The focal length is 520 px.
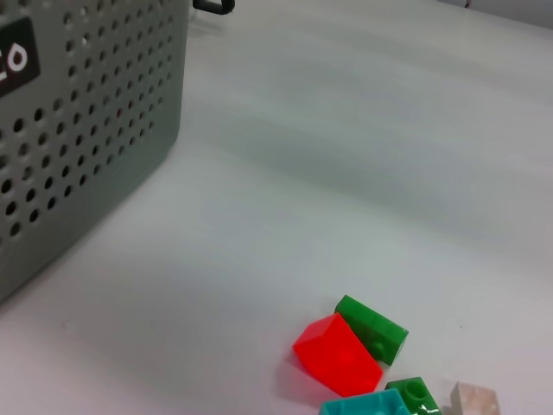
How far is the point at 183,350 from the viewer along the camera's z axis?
0.721 ft

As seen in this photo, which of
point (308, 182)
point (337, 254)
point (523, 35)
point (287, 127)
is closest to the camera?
point (337, 254)

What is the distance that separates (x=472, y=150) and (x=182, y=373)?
0.943 ft

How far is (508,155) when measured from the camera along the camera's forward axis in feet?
1.32

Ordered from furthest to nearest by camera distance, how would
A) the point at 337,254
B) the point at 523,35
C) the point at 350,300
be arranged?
the point at 523,35, the point at 337,254, the point at 350,300

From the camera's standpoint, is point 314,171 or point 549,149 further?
point 549,149

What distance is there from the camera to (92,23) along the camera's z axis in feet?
0.68

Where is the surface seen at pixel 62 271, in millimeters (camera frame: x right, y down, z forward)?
(-96, 28, 245)

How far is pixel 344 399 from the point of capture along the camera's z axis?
0.20 metres

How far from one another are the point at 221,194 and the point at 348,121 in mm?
146

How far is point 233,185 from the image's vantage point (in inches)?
12.54

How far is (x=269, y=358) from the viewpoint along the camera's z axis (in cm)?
22.3

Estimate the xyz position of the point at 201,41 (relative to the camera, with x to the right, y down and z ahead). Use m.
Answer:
(-0.065, -0.159, 0.495)

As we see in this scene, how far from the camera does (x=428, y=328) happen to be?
24.9 cm

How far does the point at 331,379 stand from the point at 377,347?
0.083 ft

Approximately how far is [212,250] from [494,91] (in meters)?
0.36

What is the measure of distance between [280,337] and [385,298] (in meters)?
0.06

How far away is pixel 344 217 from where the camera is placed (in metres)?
0.31

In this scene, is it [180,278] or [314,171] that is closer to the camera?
[180,278]

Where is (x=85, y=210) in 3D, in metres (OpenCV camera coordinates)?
(-0.087, 0.000, 0.250)

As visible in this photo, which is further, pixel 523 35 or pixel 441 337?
pixel 523 35

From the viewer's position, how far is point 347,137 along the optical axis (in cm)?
38.9

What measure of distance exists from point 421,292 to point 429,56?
1.182 feet
